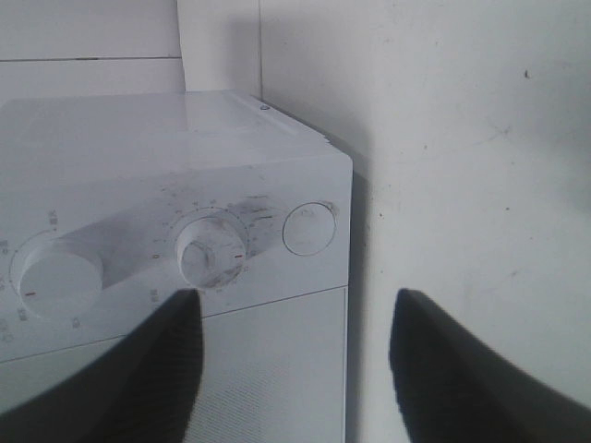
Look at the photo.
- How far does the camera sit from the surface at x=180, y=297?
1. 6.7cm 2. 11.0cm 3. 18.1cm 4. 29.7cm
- 2
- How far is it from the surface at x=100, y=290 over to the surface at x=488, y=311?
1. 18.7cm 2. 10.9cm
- 1
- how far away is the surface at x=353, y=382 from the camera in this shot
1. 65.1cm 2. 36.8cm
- 2
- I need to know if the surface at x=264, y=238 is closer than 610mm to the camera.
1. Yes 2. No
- 1
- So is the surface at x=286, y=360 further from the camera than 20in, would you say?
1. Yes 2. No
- 2
